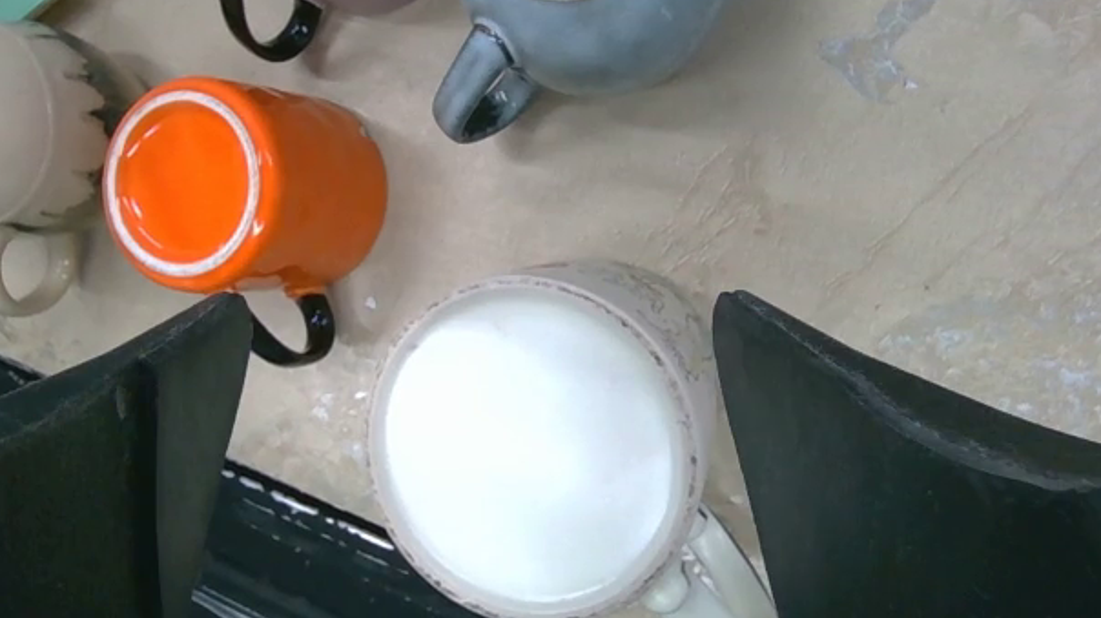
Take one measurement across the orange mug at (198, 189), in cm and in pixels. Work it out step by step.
Real size ≈ 11.1 cm
Endpoints: (108, 151), (362, 258)
Apparent size = √((362 − 108)² + (258 − 151)²) = 276 px
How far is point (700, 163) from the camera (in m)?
0.316
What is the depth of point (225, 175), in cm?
28.9
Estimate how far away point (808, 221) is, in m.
0.304
